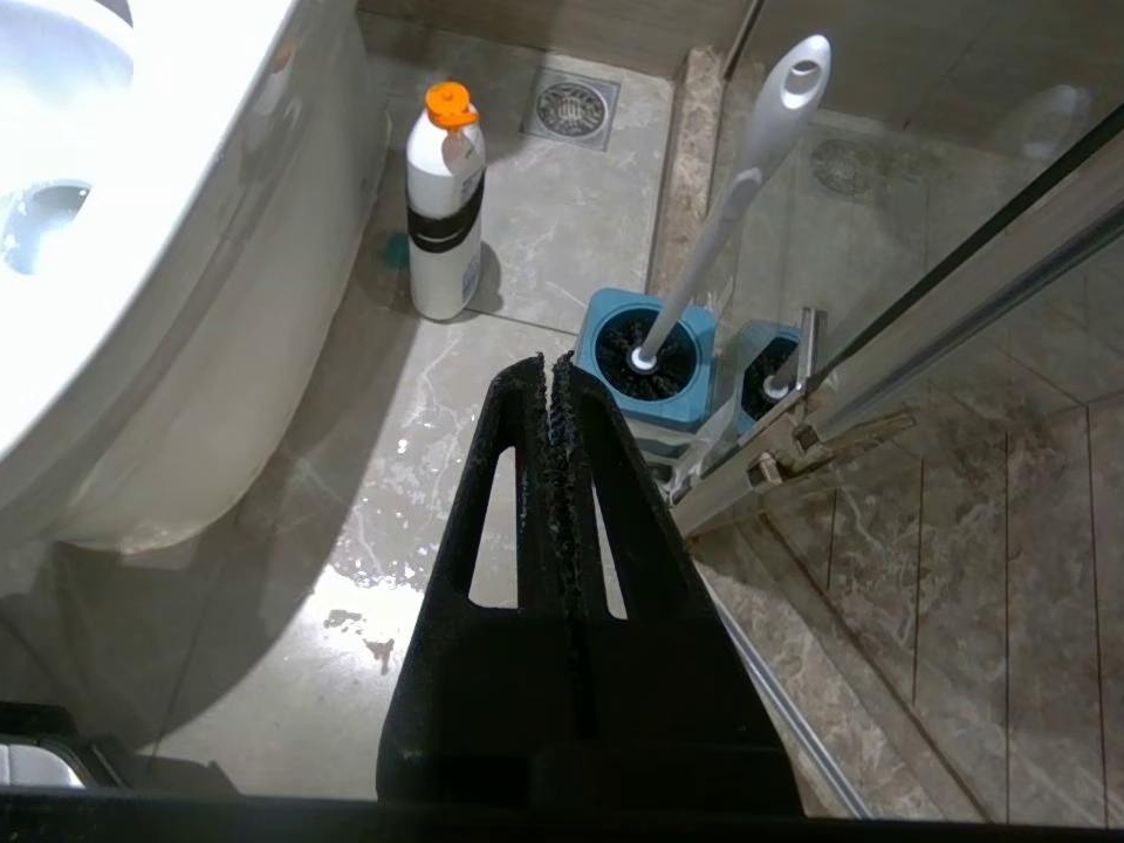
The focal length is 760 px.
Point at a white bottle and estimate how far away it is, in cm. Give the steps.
Location: (444, 221)
Edge pixels: (407, 200), (484, 201)
Apparent size = √((484 − 407)² + (201 − 200)²) = 77 px
Physical size ≈ 6.0 cm
Depth = focal length × physical size ÷ apparent size = 760 × 6.0 ÷ 77 = 59.2 cm
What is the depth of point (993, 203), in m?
0.247
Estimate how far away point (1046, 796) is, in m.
0.613
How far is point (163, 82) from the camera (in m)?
0.347
